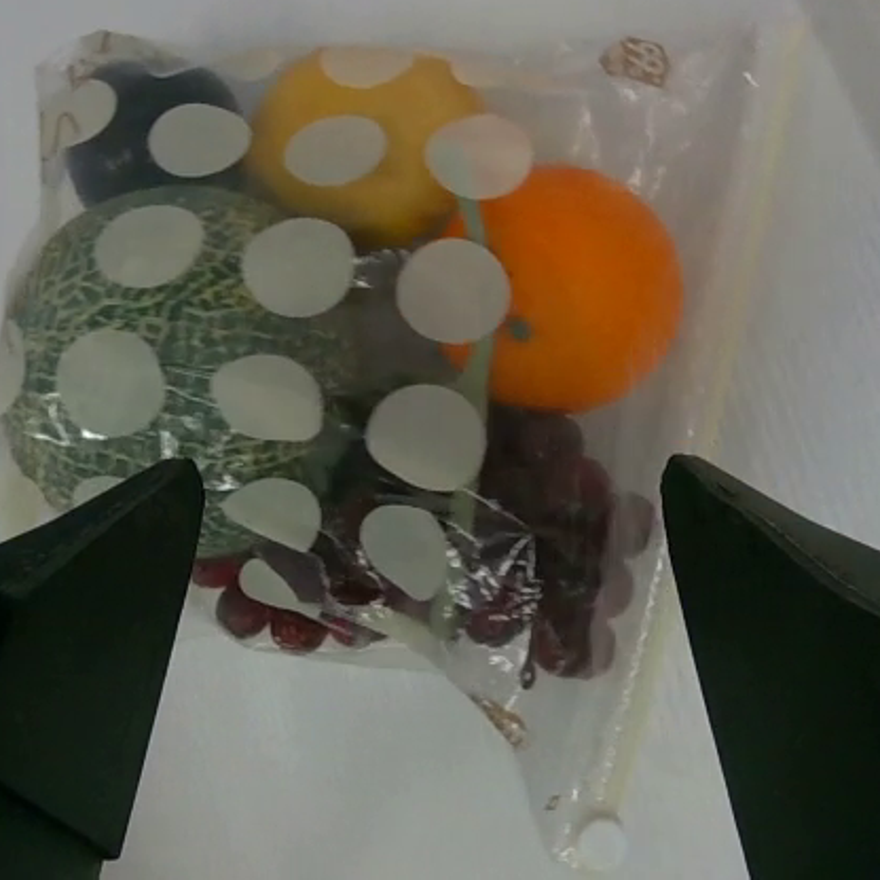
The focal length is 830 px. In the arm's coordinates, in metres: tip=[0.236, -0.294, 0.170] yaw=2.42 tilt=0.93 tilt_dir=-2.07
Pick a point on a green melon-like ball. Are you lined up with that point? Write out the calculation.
Green melon-like ball: at (166, 345)
Going straight down, the gripper lands at: (516, 451)
Offset right in the picture: about -0.083 m
Offset up in the picture: about 0.028 m
Picture right, in the arm's axes = (cos(yaw), sin(yaw)) = (cos(2.42), sin(2.42)) = (-0.751, 0.661)
Picture up, in the arm's axes = (-sin(yaw), cos(yaw)) = (-0.661, -0.751)
Move = offset right * picture right + offset up * picture up = -0.083 * (-0.751, 0.661) + 0.028 * (-0.661, -0.751) = (0.044, -0.076) m
Goal = tip + move = (0.236, -0.294) + (0.044, -0.076) = (0.280, -0.370) m
Distance to move = sqrt(0.044^2 + (-0.076)^2) = 0.088 m
Lined up (within 0.02 m)? 0.088 >= 0.02, so no
